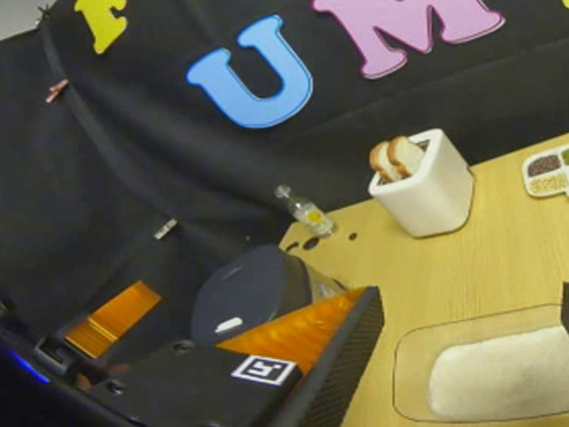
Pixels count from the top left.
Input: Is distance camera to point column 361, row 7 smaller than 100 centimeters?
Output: Yes
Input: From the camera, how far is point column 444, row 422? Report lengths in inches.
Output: Roughly 12.7 inches
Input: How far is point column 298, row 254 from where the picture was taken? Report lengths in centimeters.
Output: Roughly 98.5 centimeters
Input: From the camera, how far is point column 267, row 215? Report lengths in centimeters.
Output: Roughly 122.3 centimeters
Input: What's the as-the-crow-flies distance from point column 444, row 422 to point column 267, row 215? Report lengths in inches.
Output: Roughly 38.1 inches
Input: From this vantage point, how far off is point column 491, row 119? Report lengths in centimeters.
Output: Roughly 67.3 centimeters
